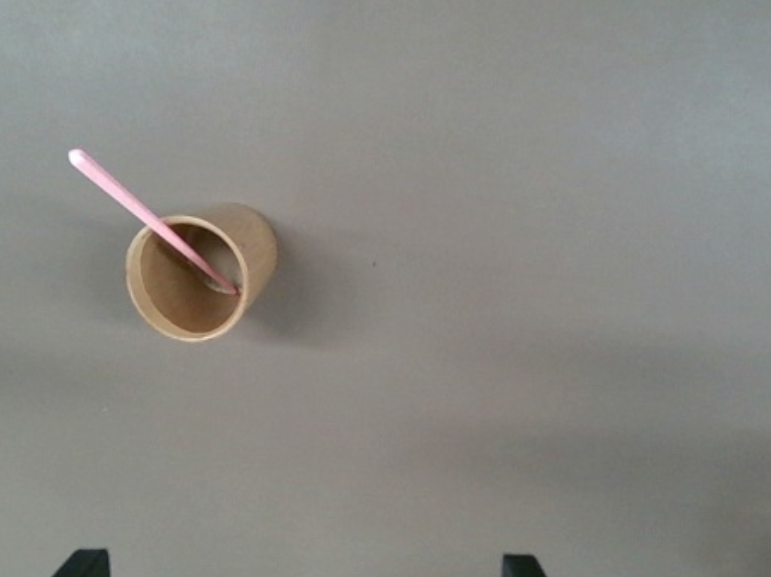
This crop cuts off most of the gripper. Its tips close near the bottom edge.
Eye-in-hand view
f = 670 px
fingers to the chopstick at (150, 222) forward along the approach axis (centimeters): 24.9
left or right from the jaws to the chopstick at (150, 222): left
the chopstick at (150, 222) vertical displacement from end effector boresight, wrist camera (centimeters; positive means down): -9.5
